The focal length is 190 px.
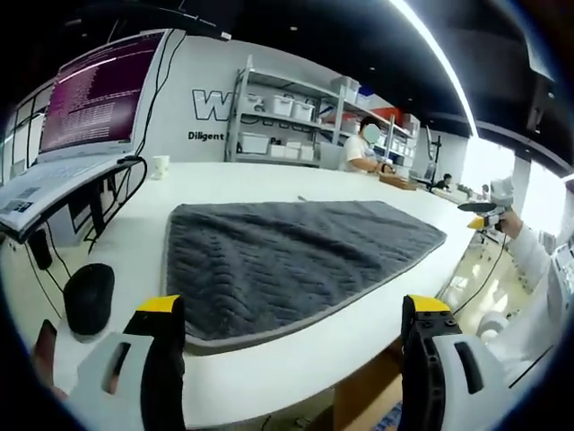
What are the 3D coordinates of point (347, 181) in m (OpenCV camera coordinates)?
(0.338, -0.204, 1.085)

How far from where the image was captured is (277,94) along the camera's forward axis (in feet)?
8.483

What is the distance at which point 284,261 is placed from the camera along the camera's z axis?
0.252 metres

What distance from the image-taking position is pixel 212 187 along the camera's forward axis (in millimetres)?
564

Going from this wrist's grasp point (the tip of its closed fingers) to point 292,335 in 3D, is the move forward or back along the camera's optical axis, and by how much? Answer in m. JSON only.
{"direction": "forward", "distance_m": 0.028}

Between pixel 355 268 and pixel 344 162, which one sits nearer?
pixel 355 268

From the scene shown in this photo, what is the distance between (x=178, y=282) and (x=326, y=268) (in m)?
0.189

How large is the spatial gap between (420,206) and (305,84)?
7.476ft

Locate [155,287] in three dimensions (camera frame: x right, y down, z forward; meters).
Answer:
(-0.154, 0.081, 0.165)

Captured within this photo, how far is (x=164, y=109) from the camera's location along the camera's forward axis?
184.0cm

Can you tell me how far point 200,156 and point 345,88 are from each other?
2.519 m

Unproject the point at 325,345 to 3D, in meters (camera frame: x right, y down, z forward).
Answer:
(0.032, 0.118, 0.144)

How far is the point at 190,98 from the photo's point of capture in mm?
1989

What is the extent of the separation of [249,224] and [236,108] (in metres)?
2.540

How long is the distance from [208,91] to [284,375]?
2.965 m

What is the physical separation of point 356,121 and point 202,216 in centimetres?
342.9

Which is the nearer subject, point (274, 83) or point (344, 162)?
point (344, 162)

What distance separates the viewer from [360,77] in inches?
117.49

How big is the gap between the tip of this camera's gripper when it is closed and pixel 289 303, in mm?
73

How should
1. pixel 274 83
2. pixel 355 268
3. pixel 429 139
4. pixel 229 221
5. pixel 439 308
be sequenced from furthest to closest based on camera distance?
1. pixel 274 83
2. pixel 429 139
3. pixel 229 221
4. pixel 355 268
5. pixel 439 308

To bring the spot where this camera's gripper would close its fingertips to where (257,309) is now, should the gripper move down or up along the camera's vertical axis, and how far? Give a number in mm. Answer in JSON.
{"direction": "down", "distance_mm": 41}

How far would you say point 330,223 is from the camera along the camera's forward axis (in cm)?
40.1

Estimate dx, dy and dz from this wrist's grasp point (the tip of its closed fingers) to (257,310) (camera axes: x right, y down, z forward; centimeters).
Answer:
(-2.9, 4.1, 4.4)

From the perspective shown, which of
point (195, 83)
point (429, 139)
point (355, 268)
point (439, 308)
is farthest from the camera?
point (195, 83)

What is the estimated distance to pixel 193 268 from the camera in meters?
0.204

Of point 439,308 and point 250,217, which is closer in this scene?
point 439,308

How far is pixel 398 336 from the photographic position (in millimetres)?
150
